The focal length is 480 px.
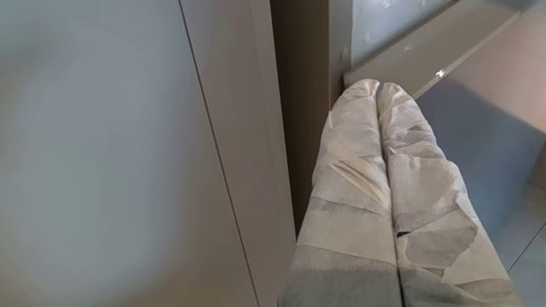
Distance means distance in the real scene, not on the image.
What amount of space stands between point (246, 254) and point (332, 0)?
0.254 meters

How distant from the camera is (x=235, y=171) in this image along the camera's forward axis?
0.386 meters

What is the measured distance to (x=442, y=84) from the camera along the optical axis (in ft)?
1.272

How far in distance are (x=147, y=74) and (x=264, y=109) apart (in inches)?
4.51

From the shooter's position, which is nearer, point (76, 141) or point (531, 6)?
point (76, 141)

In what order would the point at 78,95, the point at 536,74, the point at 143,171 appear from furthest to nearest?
the point at 536,74 → the point at 143,171 → the point at 78,95

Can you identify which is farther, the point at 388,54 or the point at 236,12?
the point at 388,54

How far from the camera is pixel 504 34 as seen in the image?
1.405 feet

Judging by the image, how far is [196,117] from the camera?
0.322 meters

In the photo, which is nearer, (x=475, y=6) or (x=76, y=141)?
(x=76, y=141)

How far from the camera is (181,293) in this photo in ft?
1.371

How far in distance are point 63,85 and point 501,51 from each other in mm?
396

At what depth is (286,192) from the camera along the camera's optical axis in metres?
0.462

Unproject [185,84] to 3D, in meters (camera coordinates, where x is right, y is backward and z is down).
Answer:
(-0.053, -0.301, -0.043)

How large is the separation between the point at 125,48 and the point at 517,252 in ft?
3.665

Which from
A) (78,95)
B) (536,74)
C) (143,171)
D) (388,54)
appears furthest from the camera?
(536,74)

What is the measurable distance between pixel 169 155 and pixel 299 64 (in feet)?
0.437

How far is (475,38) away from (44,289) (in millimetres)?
384

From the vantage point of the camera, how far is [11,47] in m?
0.221

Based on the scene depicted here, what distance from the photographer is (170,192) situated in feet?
1.129

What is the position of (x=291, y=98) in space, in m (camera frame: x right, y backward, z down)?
(0.018, -0.422, -0.049)

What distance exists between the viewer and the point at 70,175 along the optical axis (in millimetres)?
278

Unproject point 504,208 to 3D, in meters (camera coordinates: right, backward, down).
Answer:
(0.513, -1.000, 0.123)
